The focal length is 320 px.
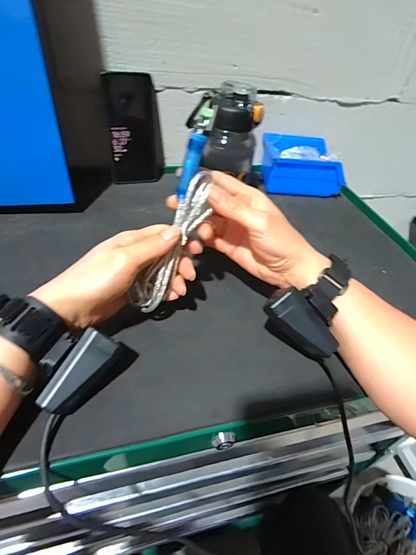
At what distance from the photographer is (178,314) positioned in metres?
0.36

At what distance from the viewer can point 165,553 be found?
88.6 cm

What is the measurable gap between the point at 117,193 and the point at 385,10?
518 mm

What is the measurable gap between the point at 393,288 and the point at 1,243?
20.10 inches

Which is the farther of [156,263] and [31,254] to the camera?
[31,254]

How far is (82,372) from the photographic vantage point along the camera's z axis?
0.832ft

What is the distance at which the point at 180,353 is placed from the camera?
1.103 feet

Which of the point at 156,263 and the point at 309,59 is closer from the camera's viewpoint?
the point at 156,263

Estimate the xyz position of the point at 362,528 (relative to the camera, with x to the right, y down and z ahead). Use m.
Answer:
(0.358, 0.583, 0.747)

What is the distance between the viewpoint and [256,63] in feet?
1.72

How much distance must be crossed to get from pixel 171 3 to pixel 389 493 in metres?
1.07

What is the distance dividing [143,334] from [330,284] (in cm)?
19.2

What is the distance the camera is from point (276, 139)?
596 millimetres

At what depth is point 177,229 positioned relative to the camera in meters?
0.30

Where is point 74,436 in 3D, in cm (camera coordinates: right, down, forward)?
(-10.9, 13.0, 26.3)

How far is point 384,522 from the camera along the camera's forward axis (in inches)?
28.18

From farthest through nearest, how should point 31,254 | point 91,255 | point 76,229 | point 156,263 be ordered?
point 76,229 → point 31,254 → point 156,263 → point 91,255

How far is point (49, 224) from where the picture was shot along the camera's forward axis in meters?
0.45

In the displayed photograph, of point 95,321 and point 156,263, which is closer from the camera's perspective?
point 95,321

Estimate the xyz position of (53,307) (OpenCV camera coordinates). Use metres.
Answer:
(-0.120, 0.024, 0.250)

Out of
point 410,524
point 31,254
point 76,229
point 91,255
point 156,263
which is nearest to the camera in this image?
point 91,255

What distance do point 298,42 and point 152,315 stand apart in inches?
19.58

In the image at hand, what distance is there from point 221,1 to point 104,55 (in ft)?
0.60
